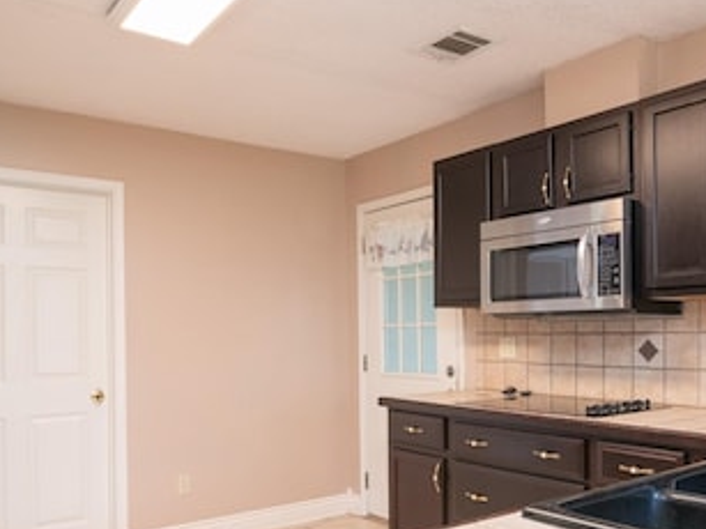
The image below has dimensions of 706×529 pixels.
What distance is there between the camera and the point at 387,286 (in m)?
4.57

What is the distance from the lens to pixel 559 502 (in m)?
1.17

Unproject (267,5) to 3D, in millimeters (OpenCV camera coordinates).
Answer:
(-298, -936, 2704)

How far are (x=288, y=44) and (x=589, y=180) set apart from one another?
1.37 m

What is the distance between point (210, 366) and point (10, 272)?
3.82 feet

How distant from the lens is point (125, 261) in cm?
402

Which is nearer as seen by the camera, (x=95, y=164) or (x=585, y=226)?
(x=585, y=226)

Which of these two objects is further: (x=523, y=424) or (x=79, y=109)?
(x=79, y=109)

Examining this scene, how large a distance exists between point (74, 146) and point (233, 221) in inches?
37.6

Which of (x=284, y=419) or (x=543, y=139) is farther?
(x=284, y=419)

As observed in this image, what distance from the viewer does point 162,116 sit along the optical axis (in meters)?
4.01

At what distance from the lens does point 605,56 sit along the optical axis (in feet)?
9.75

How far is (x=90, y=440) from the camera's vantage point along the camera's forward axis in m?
3.92

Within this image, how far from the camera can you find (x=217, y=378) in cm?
427

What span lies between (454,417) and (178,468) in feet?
6.13

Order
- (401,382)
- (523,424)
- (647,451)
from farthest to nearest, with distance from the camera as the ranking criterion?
(401,382) → (523,424) → (647,451)

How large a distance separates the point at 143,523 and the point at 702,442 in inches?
121

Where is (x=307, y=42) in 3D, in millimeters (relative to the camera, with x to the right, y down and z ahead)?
(-176, -904, 3016)

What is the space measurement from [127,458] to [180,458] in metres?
0.30

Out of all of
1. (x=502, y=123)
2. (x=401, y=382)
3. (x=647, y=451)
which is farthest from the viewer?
(x=401, y=382)

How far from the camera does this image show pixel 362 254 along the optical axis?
4718mm

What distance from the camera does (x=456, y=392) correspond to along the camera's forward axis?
3.76 metres

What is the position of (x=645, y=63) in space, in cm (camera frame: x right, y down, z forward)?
(121, -82, 287)
